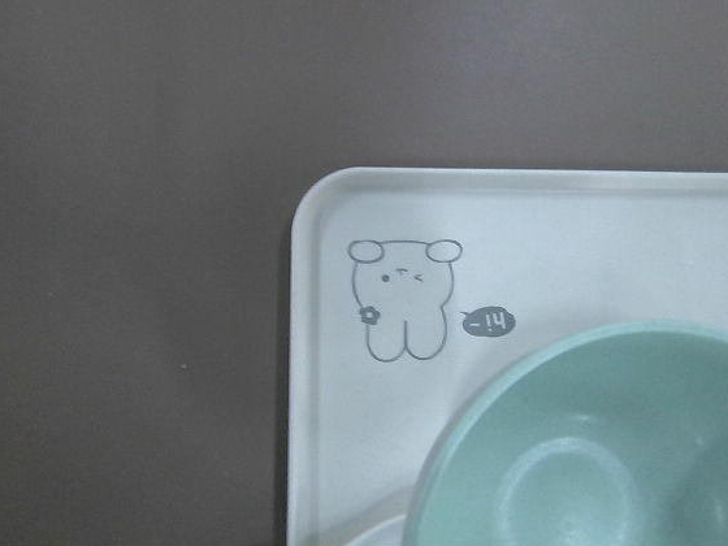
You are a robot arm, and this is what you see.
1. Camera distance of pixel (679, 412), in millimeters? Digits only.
202
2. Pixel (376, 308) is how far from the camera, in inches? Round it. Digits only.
12
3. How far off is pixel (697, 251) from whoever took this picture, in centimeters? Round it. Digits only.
34
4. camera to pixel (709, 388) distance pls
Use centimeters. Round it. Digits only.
20
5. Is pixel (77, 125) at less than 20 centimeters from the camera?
no
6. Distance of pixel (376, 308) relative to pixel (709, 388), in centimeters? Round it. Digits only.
16
